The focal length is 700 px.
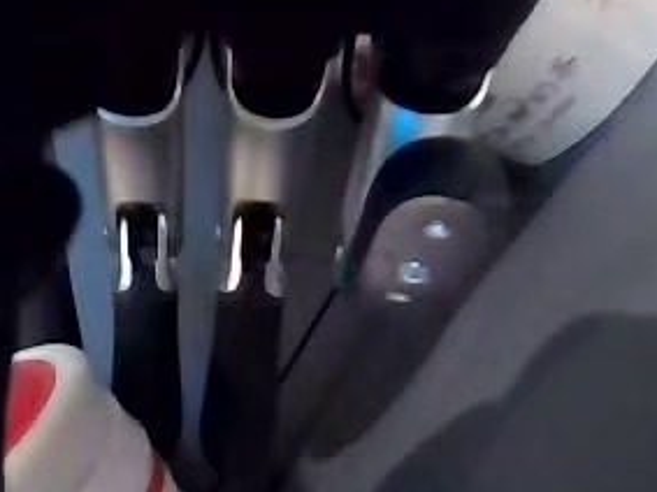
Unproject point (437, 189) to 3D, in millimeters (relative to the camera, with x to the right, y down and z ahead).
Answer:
(15, -8, 115)

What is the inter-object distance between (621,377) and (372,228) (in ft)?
0.163

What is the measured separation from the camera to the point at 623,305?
0.458ft

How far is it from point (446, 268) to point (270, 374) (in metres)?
0.046

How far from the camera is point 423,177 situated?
0.115m

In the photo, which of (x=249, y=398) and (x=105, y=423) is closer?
(x=105, y=423)

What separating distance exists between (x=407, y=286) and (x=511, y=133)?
80 mm

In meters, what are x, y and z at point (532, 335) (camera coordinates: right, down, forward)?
(0.041, 0.019, 0.156)

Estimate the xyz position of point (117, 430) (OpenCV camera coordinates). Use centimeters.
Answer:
(-3.0, 2.7, 9.8)

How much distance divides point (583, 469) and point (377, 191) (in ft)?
0.186

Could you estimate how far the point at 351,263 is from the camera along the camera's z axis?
0.121 metres

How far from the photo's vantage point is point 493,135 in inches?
7.56

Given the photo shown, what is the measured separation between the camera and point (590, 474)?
122 mm

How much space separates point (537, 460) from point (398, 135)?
64mm

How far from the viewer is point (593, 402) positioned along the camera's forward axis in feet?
0.429

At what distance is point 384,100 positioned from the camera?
113 mm

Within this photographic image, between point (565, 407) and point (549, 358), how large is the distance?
0.044ft

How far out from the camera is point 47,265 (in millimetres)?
57

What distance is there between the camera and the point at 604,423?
12.6cm
